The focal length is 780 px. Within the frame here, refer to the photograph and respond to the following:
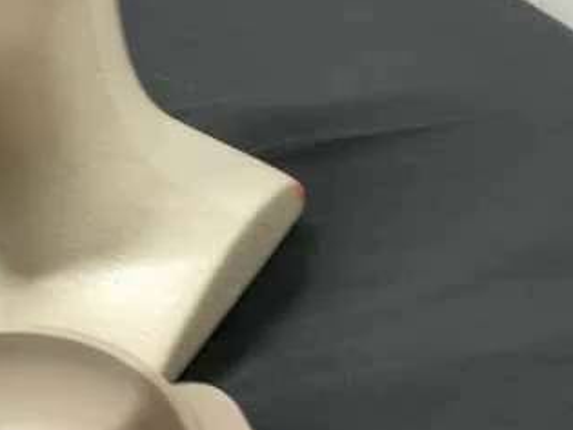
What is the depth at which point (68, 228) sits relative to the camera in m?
0.331

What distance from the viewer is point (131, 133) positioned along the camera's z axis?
340 millimetres

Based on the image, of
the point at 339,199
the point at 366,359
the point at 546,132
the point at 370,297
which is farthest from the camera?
the point at 546,132

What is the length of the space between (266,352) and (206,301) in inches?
1.66

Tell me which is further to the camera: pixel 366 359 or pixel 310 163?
pixel 310 163

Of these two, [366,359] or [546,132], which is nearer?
[366,359]

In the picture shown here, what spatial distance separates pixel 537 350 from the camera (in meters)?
0.353

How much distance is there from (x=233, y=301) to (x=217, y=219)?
53mm

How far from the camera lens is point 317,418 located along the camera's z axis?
325 millimetres

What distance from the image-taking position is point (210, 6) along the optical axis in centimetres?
75.0

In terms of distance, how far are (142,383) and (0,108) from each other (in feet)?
0.416

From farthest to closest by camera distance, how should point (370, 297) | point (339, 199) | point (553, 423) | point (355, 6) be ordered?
point (355, 6) > point (339, 199) > point (370, 297) > point (553, 423)

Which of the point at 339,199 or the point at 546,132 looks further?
the point at 546,132

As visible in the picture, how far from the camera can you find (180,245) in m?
0.334

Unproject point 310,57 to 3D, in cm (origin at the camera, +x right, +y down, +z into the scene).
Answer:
(1.8, -12.6, 63.1)

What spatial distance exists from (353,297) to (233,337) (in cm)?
6.3

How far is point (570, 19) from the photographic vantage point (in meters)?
0.632

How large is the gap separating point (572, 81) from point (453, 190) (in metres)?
0.158

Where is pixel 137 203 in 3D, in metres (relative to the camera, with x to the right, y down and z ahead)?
(-0.065, -0.005, 0.337)

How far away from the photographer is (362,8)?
0.708m

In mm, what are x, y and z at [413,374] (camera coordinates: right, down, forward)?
(53, 68, 343)

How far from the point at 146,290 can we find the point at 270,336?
7.0 cm

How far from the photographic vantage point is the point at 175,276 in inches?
12.87
